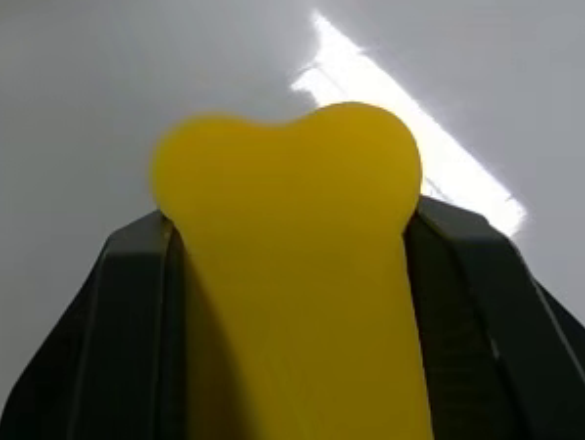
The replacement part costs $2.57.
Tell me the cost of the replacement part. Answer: $2.57
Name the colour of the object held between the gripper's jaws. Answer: Yellow
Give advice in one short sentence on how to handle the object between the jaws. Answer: Keep a steady, gentle grip on both sides and lower it slowly before letting go.
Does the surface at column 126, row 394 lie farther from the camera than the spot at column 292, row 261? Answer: no
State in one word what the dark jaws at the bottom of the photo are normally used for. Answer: Gripping
